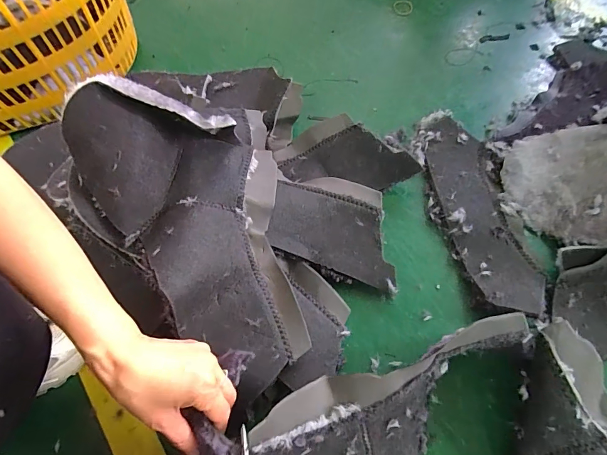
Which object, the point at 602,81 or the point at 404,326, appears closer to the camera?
the point at 404,326

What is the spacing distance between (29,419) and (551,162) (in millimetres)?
749

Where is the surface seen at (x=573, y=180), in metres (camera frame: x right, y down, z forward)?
(0.367, -0.064, 0.488)

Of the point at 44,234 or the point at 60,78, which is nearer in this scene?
the point at 44,234

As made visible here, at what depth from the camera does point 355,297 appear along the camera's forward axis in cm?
46.9

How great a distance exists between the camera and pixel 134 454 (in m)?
0.403

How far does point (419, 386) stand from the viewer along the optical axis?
34.9cm

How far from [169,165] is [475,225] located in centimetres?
40.5

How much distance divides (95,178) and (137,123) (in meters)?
0.072

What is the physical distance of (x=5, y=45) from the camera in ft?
1.589

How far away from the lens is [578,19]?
646mm

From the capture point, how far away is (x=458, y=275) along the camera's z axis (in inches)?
18.76

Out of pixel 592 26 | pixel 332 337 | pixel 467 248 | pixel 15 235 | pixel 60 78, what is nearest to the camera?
pixel 15 235

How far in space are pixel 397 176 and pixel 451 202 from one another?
0.084m

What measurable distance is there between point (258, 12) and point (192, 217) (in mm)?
591

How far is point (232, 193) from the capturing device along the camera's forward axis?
1.418 feet

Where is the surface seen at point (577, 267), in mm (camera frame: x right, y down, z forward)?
(338, 49, 442)

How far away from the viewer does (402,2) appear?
0.718 meters

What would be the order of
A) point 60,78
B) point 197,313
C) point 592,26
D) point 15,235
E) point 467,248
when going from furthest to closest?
1. point 592,26
2. point 60,78
3. point 467,248
4. point 197,313
5. point 15,235

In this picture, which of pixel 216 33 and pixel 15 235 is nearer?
pixel 15 235

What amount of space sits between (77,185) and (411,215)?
16.85 inches

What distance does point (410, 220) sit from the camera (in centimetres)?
52.4

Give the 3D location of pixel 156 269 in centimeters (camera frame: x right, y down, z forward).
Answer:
(-15.0, 4.2, 36.5)
